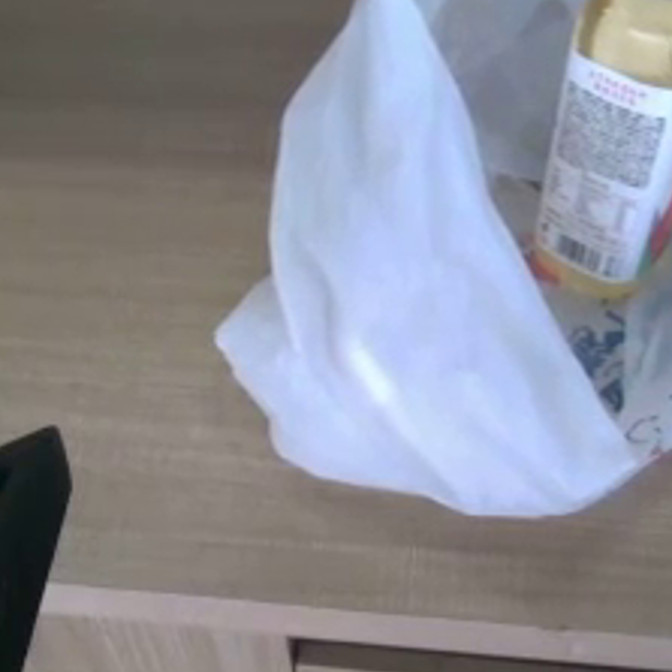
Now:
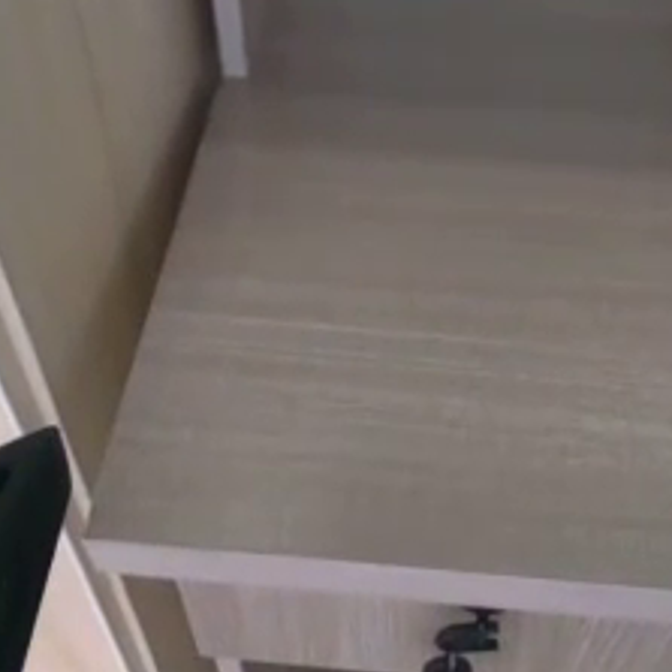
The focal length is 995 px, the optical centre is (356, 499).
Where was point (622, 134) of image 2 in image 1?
[217, 133]
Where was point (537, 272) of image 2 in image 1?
[79, 272]
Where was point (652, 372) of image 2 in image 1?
[158, 370]
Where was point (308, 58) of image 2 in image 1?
out of view
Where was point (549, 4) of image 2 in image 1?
[194, 5]
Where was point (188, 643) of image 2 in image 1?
out of view
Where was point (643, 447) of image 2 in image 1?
[120, 444]
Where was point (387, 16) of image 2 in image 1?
[26, 19]
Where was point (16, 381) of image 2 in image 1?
out of view
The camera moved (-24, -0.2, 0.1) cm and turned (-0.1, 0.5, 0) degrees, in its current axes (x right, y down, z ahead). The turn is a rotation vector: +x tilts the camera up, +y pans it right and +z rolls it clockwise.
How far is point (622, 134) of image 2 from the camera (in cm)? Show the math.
In image 1: (217, 133)
Lens distortion: small
Without the rotation = (217, 133) rotated by (0.1, -0.5, 0) degrees = (208, 131)
Parallax in x = 208 - 622 = -414 px
Pixels from centre = 208 - 356 = -148 px
Depth = (focal length * move right - pixels from centre * move ahead) / parallax = (995 * (-24) - (-148) * 0.1) / (-414) = (-23880 - (-14.8)) / (-414) = -23865.2 / (-414) = 57.6 cm
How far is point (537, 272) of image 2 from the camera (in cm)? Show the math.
In image 1: (79, 272)
Lens distortion: small
Without the rotation = (79, 272) rotated by (0.1, -0.5, 0) degrees = (70, 270)
Parallax in x = 70 - 537 = -467 px
Pixels from centre = 70 - 356 = -286 px
Depth = (focal length * move right - pixels from centre * move ahead) / parallax = (995 * (-24) - (-286) * 0.1) / (-467) = (-23880 - (-28.6)) / (-467) = -23851.4 / (-467) = 51.1 cm
